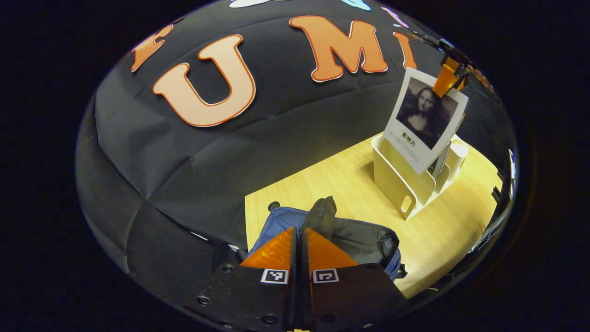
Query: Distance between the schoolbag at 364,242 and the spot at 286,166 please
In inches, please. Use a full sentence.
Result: The actual distance between the schoolbag at 364,242 and the spot at 286,166 is close to 18.5 inches.
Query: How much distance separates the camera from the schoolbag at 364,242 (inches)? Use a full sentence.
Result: The range from the camera to the schoolbag at 364,242 is 11.2 inches.
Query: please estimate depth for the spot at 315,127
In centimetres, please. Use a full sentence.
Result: The spot at 315,127 has a depth from the camera of 54.0 centimetres.
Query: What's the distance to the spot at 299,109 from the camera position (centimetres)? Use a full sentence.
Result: The spot at 299,109 sits 46.2 centimetres from the camera.
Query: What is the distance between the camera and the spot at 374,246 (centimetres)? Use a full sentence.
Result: Along the camera's viewing axis, the spot at 374,246 is 26.9 centimetres out.
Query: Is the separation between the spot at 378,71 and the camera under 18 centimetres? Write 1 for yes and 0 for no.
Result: 0
